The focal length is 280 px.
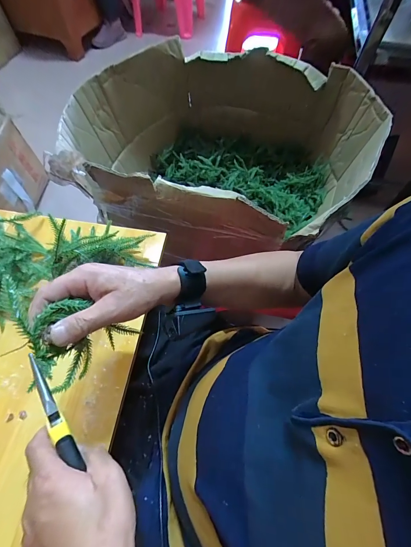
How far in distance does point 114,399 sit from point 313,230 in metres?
0.436

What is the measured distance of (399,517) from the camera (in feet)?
0.530

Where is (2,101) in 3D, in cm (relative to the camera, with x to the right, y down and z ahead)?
(-112.3, -95.1, 152.2)

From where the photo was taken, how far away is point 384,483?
17.1 cm

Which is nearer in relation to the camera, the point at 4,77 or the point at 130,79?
the point at 130,79

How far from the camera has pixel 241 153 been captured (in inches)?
41.67

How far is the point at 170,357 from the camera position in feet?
1.540

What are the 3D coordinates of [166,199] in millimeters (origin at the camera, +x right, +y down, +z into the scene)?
(-83, -158, 598)

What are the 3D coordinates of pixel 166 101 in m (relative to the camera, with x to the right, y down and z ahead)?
(-0.134, -0.587, 0.954)

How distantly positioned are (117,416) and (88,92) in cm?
83.0

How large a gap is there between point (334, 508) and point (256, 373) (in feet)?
0.447

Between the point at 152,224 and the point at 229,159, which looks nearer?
the point at 152,224

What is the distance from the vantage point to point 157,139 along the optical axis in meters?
1.082

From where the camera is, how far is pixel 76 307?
27.4 centimetres

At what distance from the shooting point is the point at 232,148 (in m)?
1.031

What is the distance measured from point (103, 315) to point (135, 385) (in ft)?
0.828

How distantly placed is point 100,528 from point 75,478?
0.040 m

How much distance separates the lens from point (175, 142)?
109.8 centimetres

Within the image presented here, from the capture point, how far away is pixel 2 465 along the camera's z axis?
1.124ft

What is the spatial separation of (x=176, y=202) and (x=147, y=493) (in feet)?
1.626

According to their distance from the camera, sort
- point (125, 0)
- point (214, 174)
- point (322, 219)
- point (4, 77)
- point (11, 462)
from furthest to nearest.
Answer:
point (125, 0) > point (4, 77) > point (214, 174) > point (322, 219) > point (11, 462)

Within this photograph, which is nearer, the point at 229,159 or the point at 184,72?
the point at 184,72

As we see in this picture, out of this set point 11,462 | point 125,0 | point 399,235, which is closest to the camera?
point 399,235
